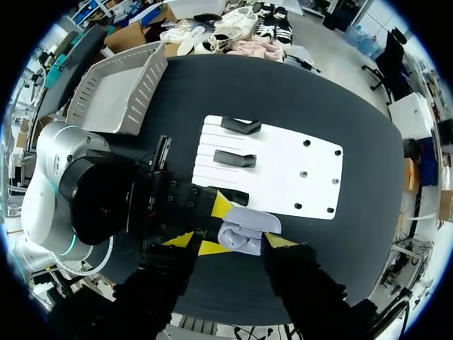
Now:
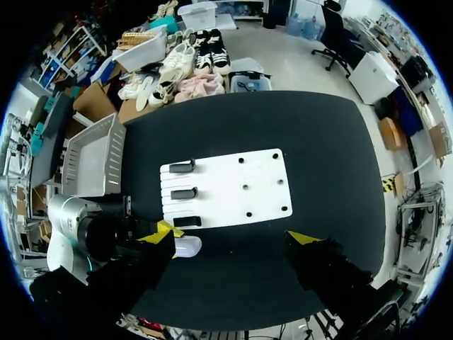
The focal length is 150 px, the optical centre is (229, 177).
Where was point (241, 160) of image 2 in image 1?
[306, 143]
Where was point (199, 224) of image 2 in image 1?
[245, 203]
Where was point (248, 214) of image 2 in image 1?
[298, 205]
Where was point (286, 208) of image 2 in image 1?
[332, 211]
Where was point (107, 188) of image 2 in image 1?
[124, 125]
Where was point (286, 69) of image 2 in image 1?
[334, 71]
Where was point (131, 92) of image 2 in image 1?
[176, 36]
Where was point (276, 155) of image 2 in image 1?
[339, 152]
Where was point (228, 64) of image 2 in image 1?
[291, 43]
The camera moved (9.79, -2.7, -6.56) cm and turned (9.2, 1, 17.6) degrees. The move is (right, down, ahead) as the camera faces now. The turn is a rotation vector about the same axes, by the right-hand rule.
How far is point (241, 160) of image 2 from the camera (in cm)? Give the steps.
In image 1: (306, 143)
Lens distortion: too large to triangulate
Depth ≈ 33.2 cm
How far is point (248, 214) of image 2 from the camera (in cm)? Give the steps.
In image 1: (298, 205)
Lens distortion: too large to triangulate
Depth ≈ 31.4 cm
